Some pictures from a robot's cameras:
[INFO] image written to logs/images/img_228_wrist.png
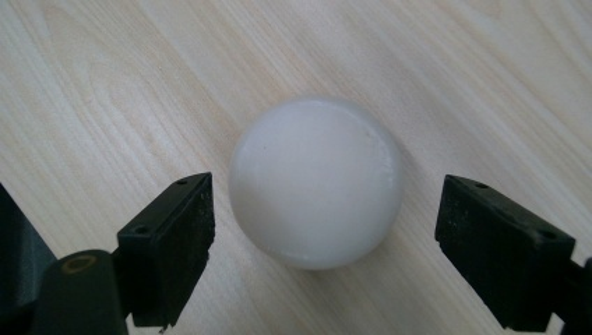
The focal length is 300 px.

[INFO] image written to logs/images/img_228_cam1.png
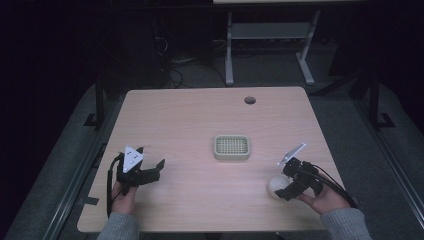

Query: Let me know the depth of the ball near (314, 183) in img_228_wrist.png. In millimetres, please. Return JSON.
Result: {"result_mm": 108}
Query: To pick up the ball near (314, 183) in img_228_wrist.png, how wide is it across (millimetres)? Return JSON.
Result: {"result_mm": 63}
